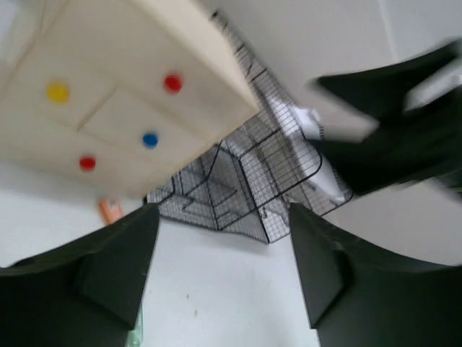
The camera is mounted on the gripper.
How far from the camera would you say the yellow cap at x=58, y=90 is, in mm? About 271 mm.
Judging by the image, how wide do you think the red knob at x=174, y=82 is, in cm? About 2 cm.
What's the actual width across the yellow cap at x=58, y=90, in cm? About 2 cm.
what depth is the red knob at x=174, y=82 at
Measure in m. About 0.29 m.
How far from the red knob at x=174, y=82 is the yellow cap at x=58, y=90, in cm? About 11 cm.
